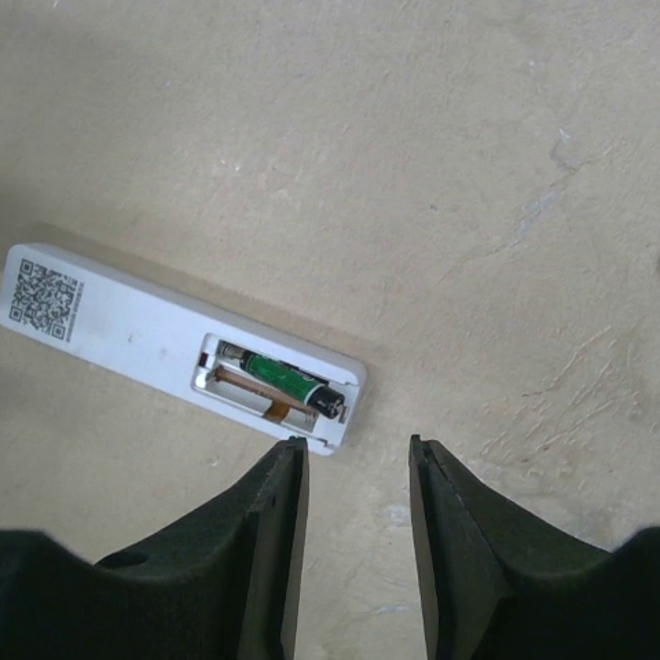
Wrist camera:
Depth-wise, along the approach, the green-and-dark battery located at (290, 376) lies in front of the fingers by 6 cm.
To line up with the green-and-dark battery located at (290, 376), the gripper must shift left.
